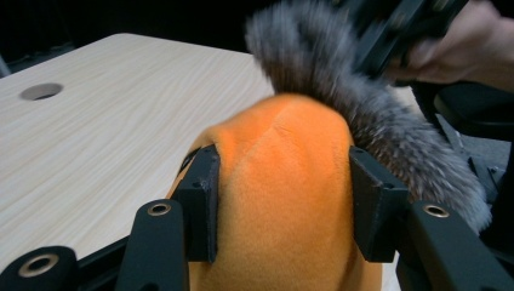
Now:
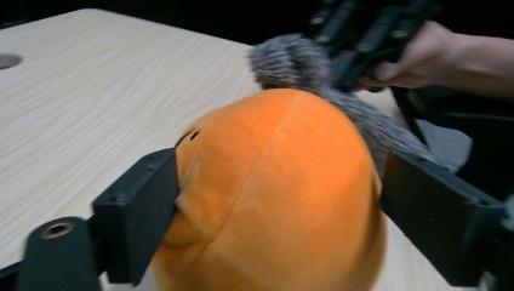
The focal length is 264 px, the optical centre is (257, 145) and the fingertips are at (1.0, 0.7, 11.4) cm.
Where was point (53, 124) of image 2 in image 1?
[87, 147]
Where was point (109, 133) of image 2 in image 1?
[135, 155]
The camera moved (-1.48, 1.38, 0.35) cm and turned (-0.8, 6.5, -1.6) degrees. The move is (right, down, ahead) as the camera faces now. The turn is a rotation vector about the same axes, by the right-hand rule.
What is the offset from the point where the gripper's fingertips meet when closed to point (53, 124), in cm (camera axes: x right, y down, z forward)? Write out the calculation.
In image 1: (87, 147)
Lens distortion: small
Corrected for the turn = (87, 147) rotated by (0.8, -6.5, 1.6) degrees = (41, 138)
Disparity in y = 138 − 124 = 14 px
Pixels from centre = 138 − 145 = -7 px
Depth = (focal length × move down − pixels from centre × move ahead) / disparity = (264 × 1.38 − (-7) × 0.35) / 14 = (364.32 − (-2.45)) / 14 = 366.77 / 14 = 26.2 cm
Right of the camera = (x − centre x) × depth / focal length = (53 − 257) × 26.2 / 264 = -20.2 cm
Down from the camera = (y − centre y) × depth / focal length = (124 − 145) × 26.2 / 264 = -2.1 cm
Offset = (right, down, depth) − fingertips = (-20.2, -2.1, 26.2) − (1.0, 0.7, 11.4) = (-21.2, -2.8, 14.8) cm
Between the fingers? no
